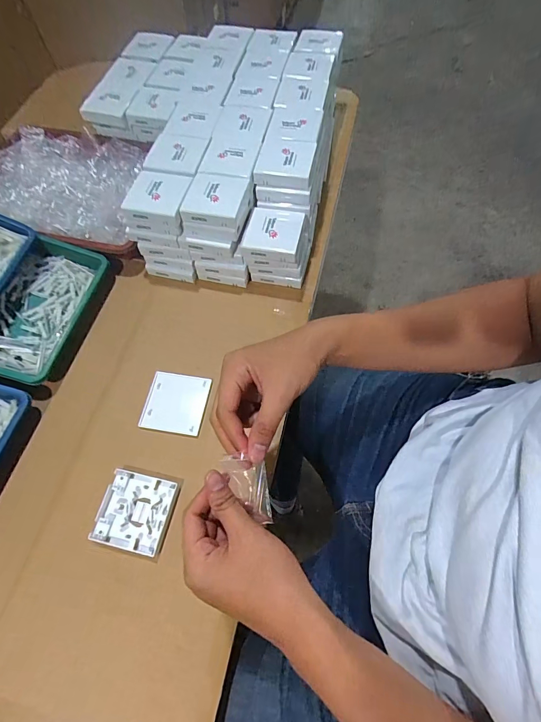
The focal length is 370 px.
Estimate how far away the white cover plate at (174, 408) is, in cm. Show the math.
Opposite edges: (146, 398), (205, 408)
Real span ~ 8.6 cm
Span in pixels = sqrt((205 - 146)**2 + (408 - 398)**2) = 60 px
Distance = focal length * real span / span in pixels = 370 * 8.6 / 60 = 53.0 cm
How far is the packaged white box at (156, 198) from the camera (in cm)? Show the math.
Opposite edges: (121, 206), (181, 220)
Real span ~ 9.3 cm
Span in pixels = sqrt((181 - 121)**2 + (220 - 206)**2) = 62 px
Distance = focal length * real span / span in pixels = 370 * 9.3 / 62 = 55.5 cm
